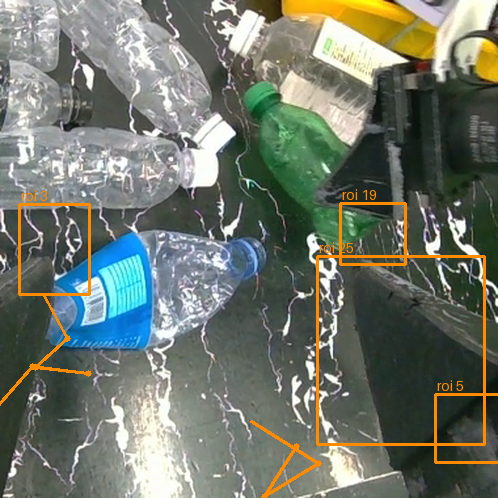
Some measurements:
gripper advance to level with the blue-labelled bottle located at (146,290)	9.6cm
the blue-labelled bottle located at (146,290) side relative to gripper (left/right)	Left
